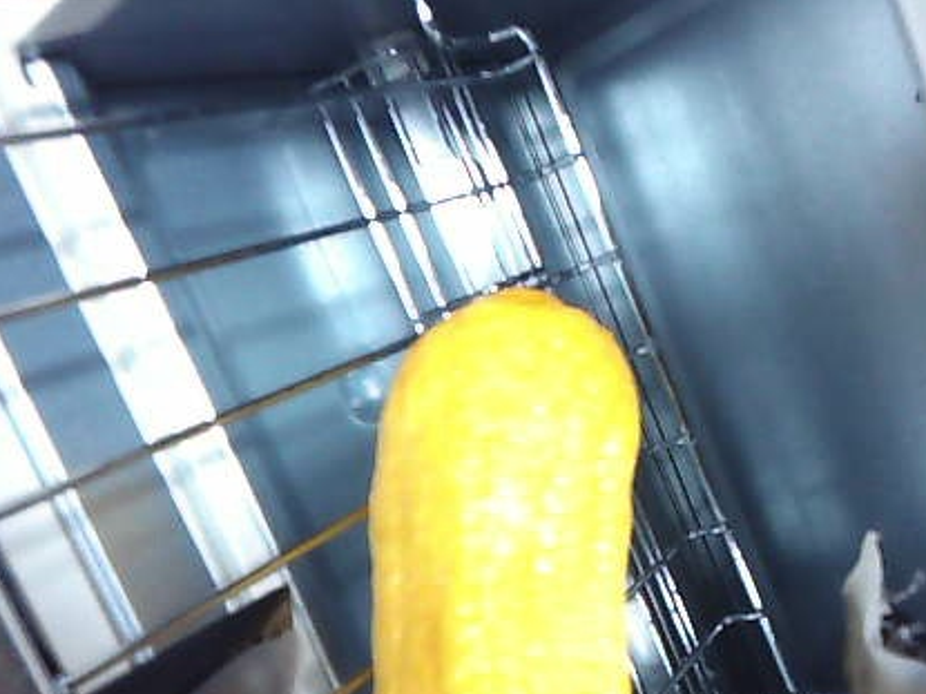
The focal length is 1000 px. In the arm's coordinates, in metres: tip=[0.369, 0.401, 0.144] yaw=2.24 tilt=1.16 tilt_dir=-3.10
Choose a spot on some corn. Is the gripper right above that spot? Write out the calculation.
Corn: at (498, 561)
Where the gripper would land: (579, 615)
Offset right in the image ≈ -0.001 m
Offset up in the image ≈ 0.011 m
Image right, in the arm's axes = (cos(yaw), sin(yaw)) = (cos(2.24), sin(2.24)) = (-0.620, 0.784)
Image up, in the arm's axes = (-sin(yaw), cos(yaw)) = (-0.784, -0.620)
Move = offset right * image right + offset up * image up = -0.001 * (-0.620, 0.784) + 0.011 * (-0.784, -0.620) = (-0.008, -0.008) m
New position = tip + move = (0.369, 0.401) + (-0.008, -0.008) = (0.361, 0.393) m
Distance to move = sqrt((-0.008)^2 + (-0.008)^2) = 0.011 m
Lined up (within 0.02 m)? 0.011 < 0.02, so yes
